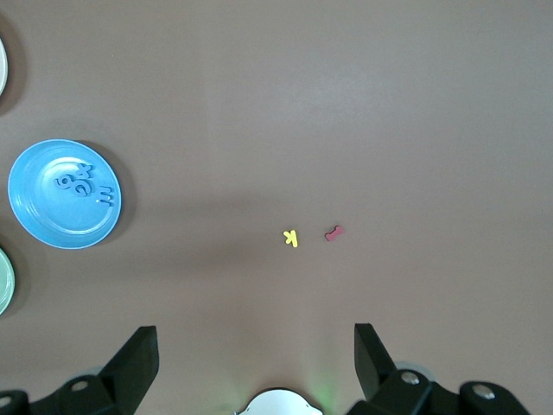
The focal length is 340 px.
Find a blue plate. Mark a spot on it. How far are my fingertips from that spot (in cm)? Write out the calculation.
Where the fingertips would meet: pixel (256, 330), depth ≈ 16.4 cm
Blue plate: pixel (64, 190), depth ≈ 60.2 cm
Forward = object depth − fingertip depth = 60.2 − 16.4 = 43.8 cm
Right of the fingertips ≈ -37.8 cm
Down from the fingertips ≈ -9.3 cm
Straight-line distance = √(forward² + right² + down²) = √(43.8² + (-37.8)² + (-9.3)²) = 58.6 cm
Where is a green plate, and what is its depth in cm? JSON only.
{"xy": [6, 271], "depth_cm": 62.5}
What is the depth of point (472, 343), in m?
0.69
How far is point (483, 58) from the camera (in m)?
0.58
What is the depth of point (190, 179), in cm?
61.2
